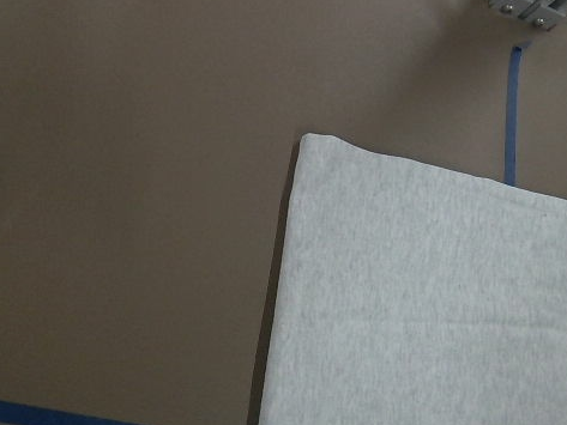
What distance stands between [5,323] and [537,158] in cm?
39.2

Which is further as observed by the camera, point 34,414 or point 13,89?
point 13,89

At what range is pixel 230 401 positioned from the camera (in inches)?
12.41

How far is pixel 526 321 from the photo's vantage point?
39.6 centimetres

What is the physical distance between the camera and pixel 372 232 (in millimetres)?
376

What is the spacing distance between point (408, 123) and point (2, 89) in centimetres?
27.1

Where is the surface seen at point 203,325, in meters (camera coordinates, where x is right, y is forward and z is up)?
(-0.046, 0.322, -0.065)

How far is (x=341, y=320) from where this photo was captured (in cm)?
35.0

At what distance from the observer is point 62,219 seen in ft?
1.028

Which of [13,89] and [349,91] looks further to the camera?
[349,91]

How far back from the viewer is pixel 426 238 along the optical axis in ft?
1.274

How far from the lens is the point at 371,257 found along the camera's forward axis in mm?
370

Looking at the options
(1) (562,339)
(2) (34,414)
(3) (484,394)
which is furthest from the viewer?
(1) (562,339)

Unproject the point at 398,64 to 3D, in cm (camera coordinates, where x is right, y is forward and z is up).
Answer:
(8.8, 42.6, 11.4)

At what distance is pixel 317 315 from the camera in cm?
34.6

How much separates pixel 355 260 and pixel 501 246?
120mm

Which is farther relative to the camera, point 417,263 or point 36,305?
point 417,263

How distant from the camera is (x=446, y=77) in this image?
43.7 cm

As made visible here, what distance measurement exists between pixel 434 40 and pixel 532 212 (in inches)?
6.11

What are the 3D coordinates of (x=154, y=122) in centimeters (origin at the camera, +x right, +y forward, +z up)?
(-8.1, 34.7, 5.6)

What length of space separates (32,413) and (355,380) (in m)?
0.181

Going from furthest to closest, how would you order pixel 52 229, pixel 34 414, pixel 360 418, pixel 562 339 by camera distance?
pixel 562 339
pixel 360 418
pixel 52 229
pixel 34 414
